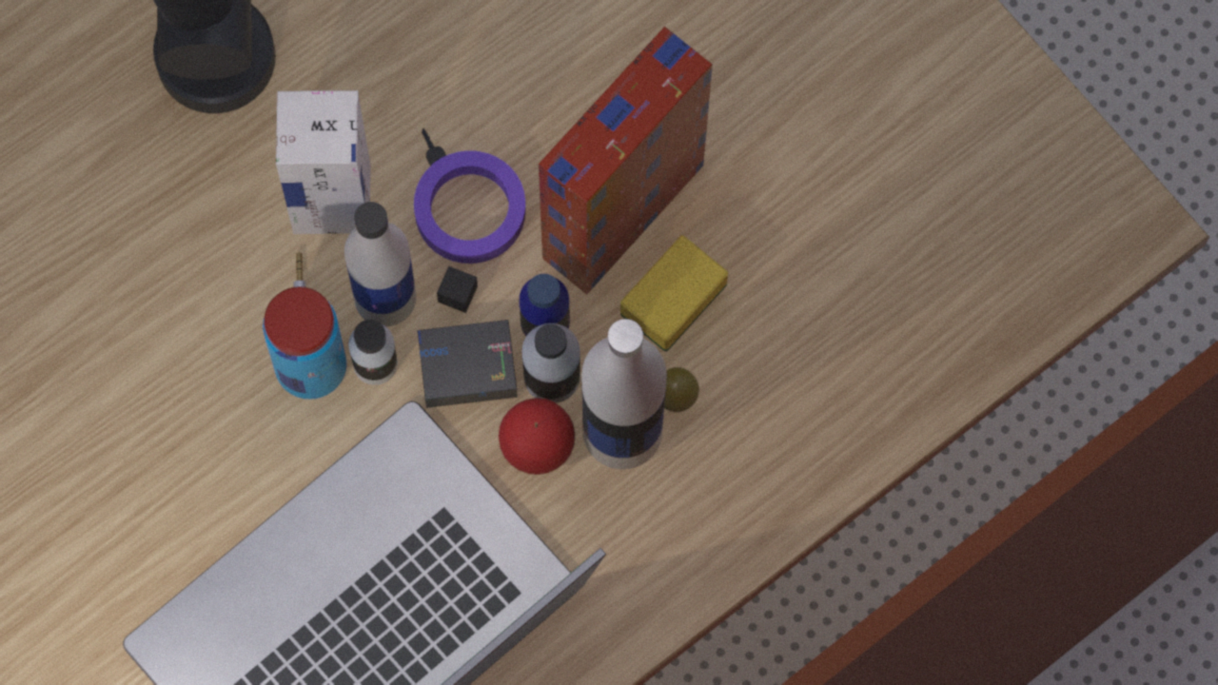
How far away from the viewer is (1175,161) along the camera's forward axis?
13.210 feet

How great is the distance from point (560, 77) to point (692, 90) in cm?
30.3

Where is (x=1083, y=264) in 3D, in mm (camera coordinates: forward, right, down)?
(3342, 458, -75)

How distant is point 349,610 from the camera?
322.5 cm

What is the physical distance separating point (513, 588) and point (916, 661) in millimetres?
452

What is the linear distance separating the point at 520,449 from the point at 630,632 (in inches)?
7.85

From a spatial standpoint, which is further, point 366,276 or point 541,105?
point 541,105

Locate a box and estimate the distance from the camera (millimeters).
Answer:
[322,159], 3161 millimeters

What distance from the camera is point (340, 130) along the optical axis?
317.0 cm

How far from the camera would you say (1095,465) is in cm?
270.7

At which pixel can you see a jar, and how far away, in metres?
(304, 342), 3.158 metres

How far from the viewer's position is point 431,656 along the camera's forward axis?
321.1 cm

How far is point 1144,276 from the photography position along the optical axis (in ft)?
10.954

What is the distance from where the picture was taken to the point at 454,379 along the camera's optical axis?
327.5cm

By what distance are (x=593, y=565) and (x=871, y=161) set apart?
58.0 cm

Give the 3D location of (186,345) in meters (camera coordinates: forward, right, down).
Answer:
(3.313, -0.405, 0.003)

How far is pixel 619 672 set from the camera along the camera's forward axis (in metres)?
3.221
